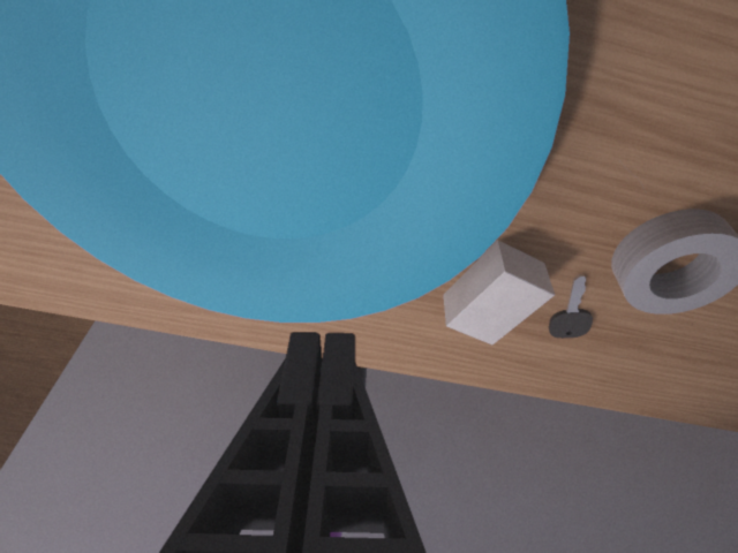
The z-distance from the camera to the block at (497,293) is 23.1 centimeters.
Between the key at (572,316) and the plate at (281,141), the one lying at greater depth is the key.
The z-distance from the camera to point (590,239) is 23.4 centimeters.
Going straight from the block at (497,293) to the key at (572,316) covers 7.3 centimeters.
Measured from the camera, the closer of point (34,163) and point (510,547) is point (34,163).
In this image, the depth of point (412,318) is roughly 28.6 centimeters.
